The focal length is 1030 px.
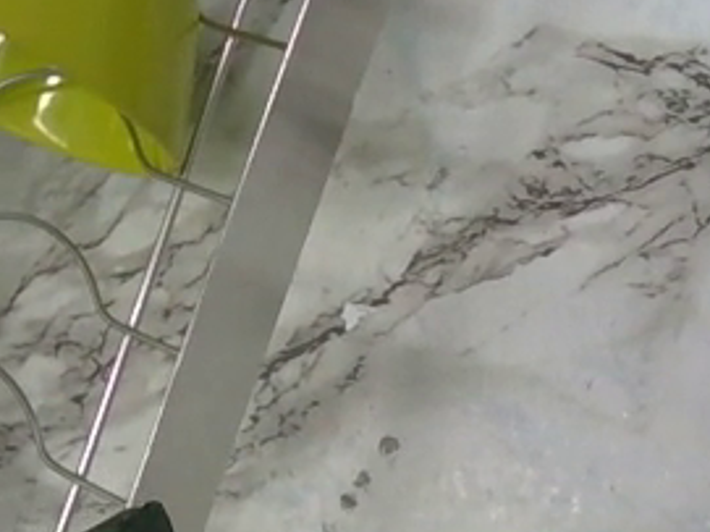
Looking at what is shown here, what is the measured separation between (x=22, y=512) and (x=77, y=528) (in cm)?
2.1

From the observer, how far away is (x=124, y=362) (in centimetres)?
31.4

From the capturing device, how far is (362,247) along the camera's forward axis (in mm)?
290

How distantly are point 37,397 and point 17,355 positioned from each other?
1.6 centimetres

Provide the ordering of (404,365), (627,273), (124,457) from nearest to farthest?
(627,273) < (404,365) < (124,457)

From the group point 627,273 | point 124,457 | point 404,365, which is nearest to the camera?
point 627,273

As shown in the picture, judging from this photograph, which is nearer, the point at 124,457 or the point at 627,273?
the point at 627,273

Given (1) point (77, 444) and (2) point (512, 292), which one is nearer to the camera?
(2) point (512, 292)

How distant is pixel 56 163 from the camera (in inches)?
13.55

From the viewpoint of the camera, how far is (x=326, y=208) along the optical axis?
29.7 cm

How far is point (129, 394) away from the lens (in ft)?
1.030

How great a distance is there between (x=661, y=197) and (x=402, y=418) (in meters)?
0.088

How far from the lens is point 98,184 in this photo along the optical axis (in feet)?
1.099

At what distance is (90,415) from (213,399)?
10.4 centimetres

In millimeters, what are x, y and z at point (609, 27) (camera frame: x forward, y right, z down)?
(272, 67, -62)

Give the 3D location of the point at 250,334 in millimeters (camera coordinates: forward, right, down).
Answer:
(232, -23, 15)

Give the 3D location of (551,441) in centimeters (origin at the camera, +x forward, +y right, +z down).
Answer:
(25.4, 5.0, 4.4)

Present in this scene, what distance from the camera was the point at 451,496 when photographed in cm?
26.2

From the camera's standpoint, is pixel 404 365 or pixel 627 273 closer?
pixel 627 273

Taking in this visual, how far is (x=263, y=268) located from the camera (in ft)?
0.754

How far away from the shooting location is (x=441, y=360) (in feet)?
0.892

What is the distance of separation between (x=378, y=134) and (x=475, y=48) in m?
0.035

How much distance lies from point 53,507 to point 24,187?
0.102m
